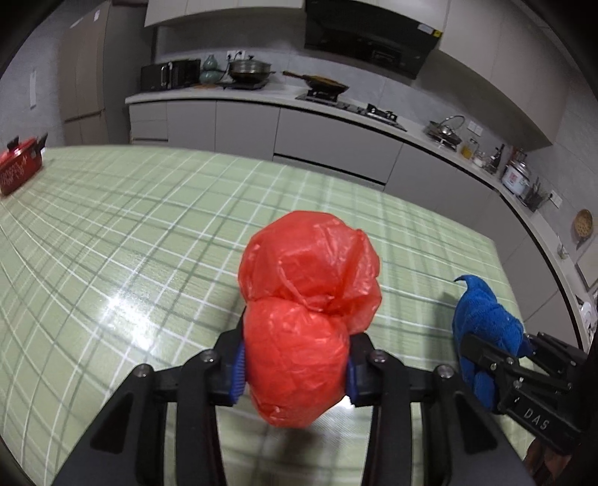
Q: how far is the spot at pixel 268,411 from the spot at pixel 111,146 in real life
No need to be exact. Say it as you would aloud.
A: fifty-three centimetres
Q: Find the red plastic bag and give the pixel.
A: 307,299
